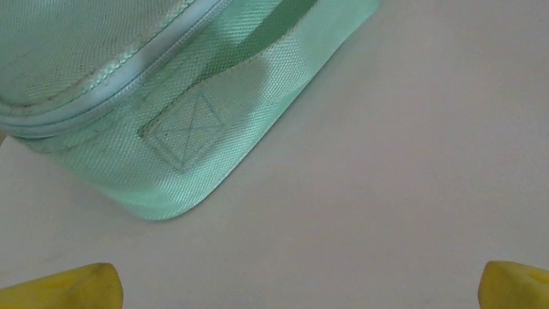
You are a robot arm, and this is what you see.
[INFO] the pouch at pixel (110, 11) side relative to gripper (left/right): left
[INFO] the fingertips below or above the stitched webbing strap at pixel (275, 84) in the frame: below
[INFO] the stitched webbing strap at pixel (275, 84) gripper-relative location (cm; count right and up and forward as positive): -1.1, 2.0, 11.4
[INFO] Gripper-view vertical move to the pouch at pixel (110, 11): up
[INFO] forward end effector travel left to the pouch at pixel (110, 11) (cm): 9.6
